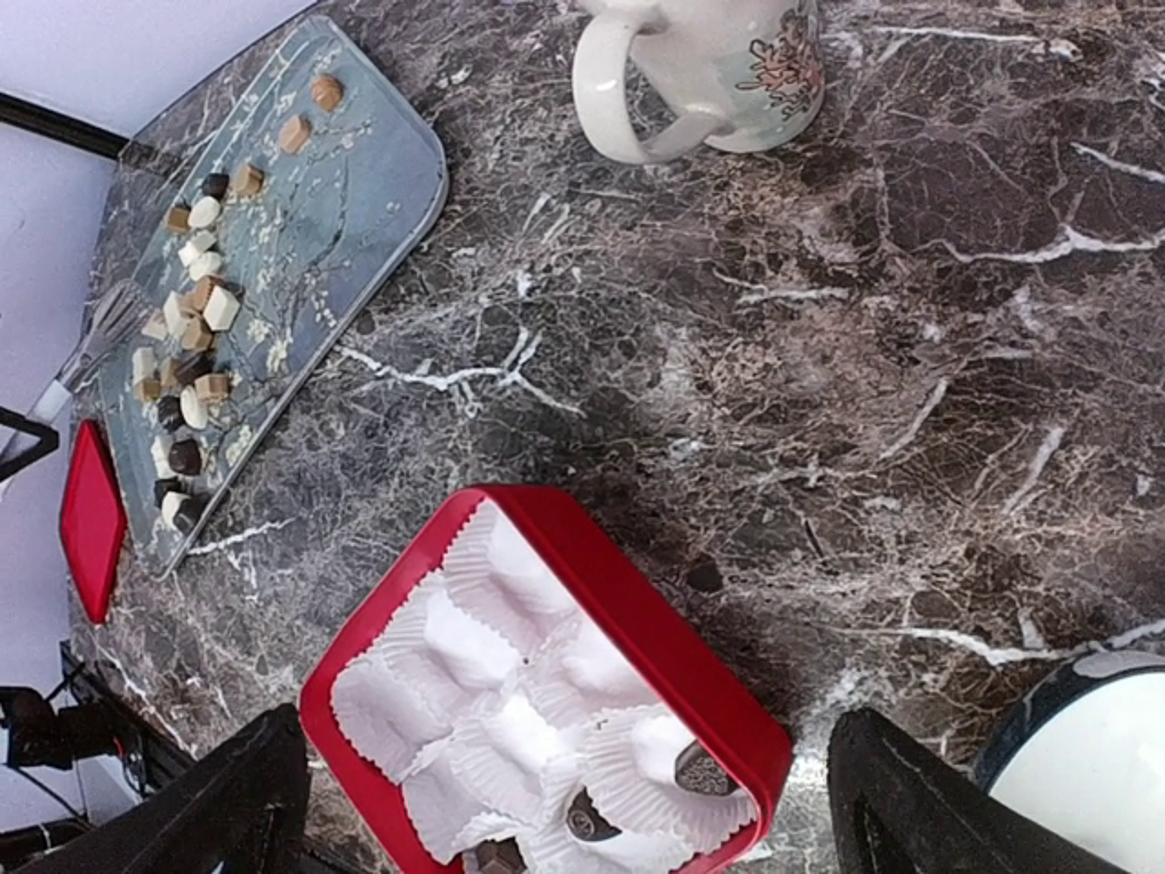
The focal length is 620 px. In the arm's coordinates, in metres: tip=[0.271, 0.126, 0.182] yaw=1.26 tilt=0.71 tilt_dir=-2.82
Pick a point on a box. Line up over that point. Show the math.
Box: at (619, 601)
Spot straight below the gripper: (758, 601)
Offset right in the picture ≈ -0.048 m
Offset up in the picture ≈ 0.005 m
Picture right, in the arm's axes = (cos(yaw), sin(yaw)) = (cos(1.26), sin(1.26)) = (0.306, 0.952)
Picture up, in the arm's axes = (-sin(yaw), cos(yaw)) = (-0.952, 0.306)
Move = offset right * picture right + offset up * picture up = -0.048 * (0.306, 0.952) + 0.005 * (-0.952, 0.306) = (-0.019, -0.044) m
Target = tip + move = (0.271, 0.126) + (-0.019, -0.044) = (0.252, 0.082) m
Length of the move = sqrt((-0.019)^2 + (-0.044)^2) = 0.048 m
Lined up to begin with (within 0.02 m)? 0.048 >= 0.02, so no
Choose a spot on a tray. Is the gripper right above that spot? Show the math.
Tray: at (364, 164)
Spot straight below the gripper: (758, 601)
Offset right in the picture ≈ -0.236 m
Offset up in the picture ≈ 0.266 m
Picture right, in the arm's axes = (cos(yaw), sin(yaw)) = (cos(1.26), sin(1.26)) = (0.306, 0.952)
Picture up, in the arm's axes = (-sin(yaw), cos(yaw)) = (-0.952, 0.306)
Move = offset right * picture right + offset up * picture up = -0.236 * (0.306, 0.952) + 0.266 * (-0.952, 0.306) = (-0.325, -0.143) m
Target = tip + move = (0.271, 0.126) + (-0.325, -0.143) = (-0.054, -0.017) m
Length of the move = sqrt((-0.325)^2 + (-0.143)^2) = 0.355 m
Lined up (within 0.02 m)? 0.355 >= 0.02, so no
